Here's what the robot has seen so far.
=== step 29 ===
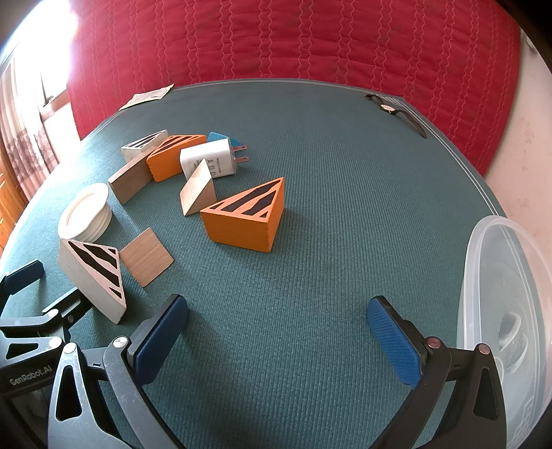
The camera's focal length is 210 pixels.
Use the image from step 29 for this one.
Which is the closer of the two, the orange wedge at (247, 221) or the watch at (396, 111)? the orange wedge
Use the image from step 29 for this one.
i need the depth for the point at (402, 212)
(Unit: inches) 6.3 inches
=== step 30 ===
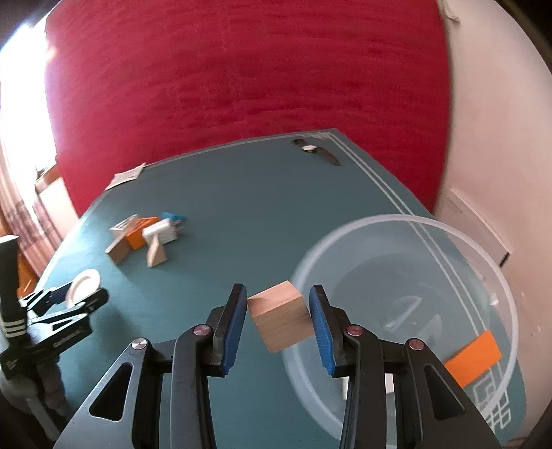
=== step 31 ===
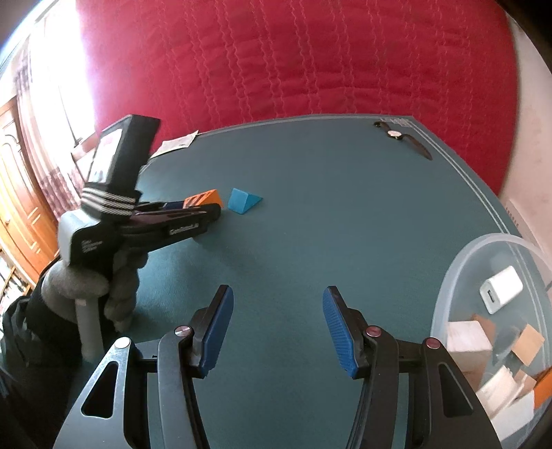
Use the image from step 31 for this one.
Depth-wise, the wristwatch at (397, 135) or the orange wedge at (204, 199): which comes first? the orange wedge
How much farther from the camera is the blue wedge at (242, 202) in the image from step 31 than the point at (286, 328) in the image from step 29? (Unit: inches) 5.8 inches
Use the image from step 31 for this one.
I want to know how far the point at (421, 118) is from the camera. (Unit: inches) 17.6 inches
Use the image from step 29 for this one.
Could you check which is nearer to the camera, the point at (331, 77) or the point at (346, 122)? the point at (346, 122)
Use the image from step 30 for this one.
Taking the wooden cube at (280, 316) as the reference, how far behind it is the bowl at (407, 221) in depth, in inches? 3.7 inches
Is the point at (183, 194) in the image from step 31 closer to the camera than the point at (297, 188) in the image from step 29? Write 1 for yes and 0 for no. 0
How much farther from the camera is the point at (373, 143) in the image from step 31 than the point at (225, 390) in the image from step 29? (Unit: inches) 10.2 inches
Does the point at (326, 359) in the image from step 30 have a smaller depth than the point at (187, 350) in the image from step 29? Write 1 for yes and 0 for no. 1
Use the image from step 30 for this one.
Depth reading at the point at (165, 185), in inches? 17.4 inches
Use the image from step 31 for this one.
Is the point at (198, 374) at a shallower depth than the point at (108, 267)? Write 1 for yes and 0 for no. 1
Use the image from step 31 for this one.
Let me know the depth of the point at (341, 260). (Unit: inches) 7.2 inches
